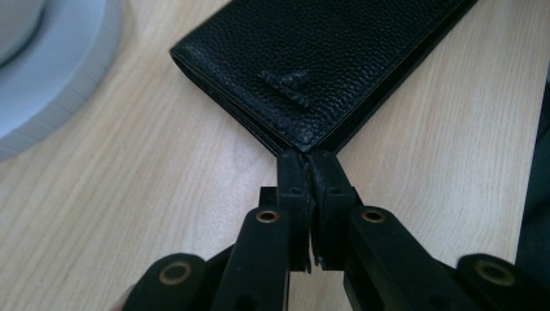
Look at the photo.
(1) Could you tell me how far apart the wallet at (324, 58) and the spot at (101, 105) really are?
Solution: 11.7 centimeters
(2) Given 30 centimeters, is the spot at (523, 222) nearer the camera than that? Write 1 for yes and 0 for no.
Solution: 1
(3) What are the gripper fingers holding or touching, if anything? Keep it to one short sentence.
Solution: The fingertips are at the corner of a black leather wallet and look to be touching it.
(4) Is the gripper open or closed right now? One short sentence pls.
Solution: The gripper is almost fully closed.
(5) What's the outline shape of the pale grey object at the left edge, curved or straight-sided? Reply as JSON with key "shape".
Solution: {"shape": "curved"}
